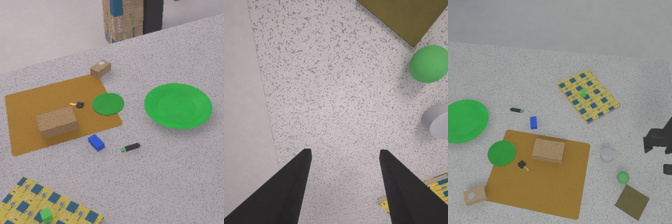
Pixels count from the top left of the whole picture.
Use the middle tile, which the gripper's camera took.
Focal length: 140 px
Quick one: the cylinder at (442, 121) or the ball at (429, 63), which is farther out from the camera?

cylinder

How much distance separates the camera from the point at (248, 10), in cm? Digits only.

15

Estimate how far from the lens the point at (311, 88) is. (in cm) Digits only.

19

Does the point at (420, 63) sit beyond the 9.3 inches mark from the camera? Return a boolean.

False

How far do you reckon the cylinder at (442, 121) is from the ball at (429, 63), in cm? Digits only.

9

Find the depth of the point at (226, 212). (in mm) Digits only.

1684

